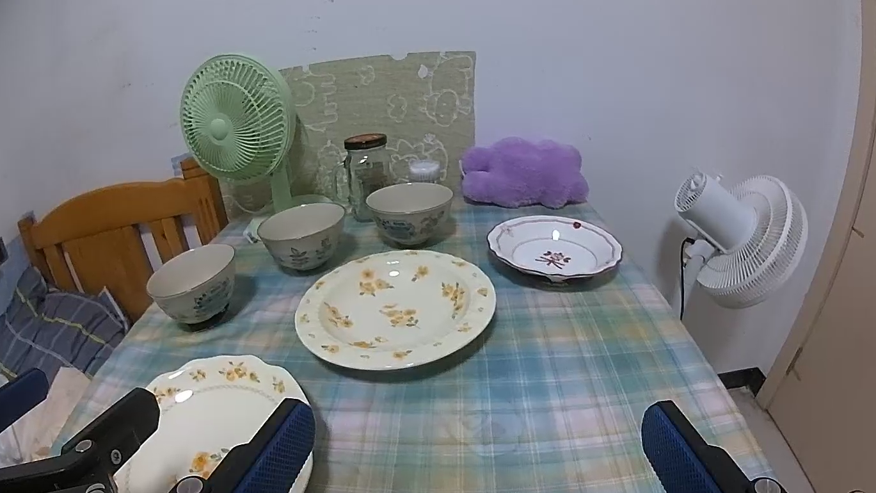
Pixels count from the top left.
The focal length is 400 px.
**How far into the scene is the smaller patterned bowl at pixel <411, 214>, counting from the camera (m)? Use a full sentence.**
The smaller patterned bowl at pixel <411, 214> sits 0.498 meters from the camera.

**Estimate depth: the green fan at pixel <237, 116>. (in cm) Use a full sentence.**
The depth of the green fan at pixel <237, 116> is 44.5 centimeters.

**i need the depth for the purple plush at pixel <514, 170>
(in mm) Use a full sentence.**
From the lens, the purple plush at pixel <514, 170> is about 665 millimeters away.

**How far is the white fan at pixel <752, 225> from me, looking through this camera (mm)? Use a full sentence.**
Relative to the camera, the white fan at pixel <752, 225> sits at a depth of 610 millimeters.

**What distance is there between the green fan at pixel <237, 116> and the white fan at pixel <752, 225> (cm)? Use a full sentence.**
Measured in 3D, the distance from the green fan at pixel <237, 116> to the white fan at pixel <752, 225> is 88.8 centimeters.

